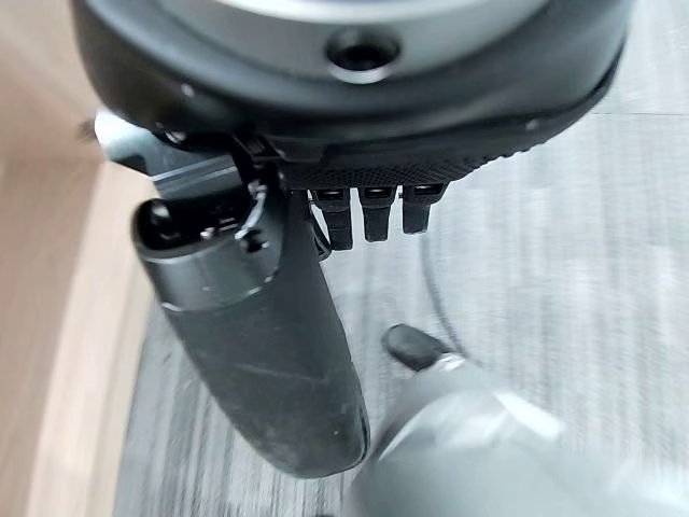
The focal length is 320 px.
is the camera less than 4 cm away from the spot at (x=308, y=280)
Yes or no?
No.

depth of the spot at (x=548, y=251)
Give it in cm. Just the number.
54.6

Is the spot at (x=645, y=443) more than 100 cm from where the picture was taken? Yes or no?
No.

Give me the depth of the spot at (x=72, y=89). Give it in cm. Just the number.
41.6

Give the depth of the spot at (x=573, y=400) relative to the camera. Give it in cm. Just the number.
50.2

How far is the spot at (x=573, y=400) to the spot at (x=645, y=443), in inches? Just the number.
4.4

